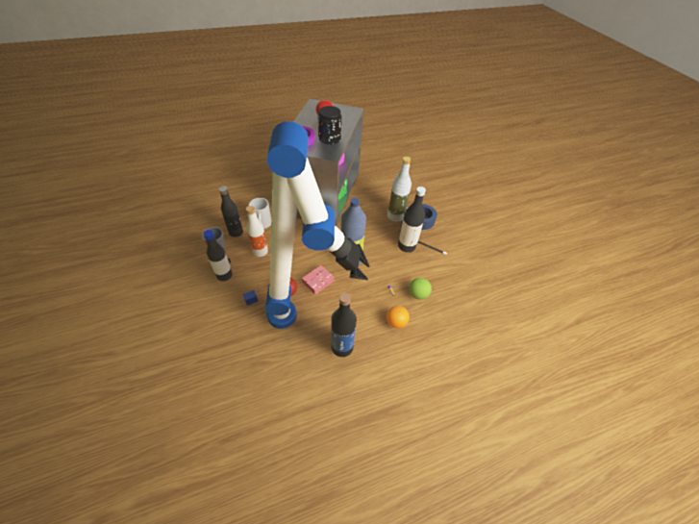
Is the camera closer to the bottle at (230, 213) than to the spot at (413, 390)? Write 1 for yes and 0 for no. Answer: 0
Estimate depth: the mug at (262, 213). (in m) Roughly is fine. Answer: 1.5 meters.
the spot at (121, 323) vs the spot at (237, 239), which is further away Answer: I think the spot at (237, 239).
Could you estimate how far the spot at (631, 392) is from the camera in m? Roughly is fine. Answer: About 1.1 meters.
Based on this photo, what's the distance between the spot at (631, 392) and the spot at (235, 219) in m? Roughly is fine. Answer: Somewhere around 1.5 meters.
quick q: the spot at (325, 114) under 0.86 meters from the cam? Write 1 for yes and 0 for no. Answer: 0
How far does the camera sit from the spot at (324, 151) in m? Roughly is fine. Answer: Maybe 1.3 meters.
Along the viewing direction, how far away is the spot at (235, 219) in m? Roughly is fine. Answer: Roughly 1.4 meters.
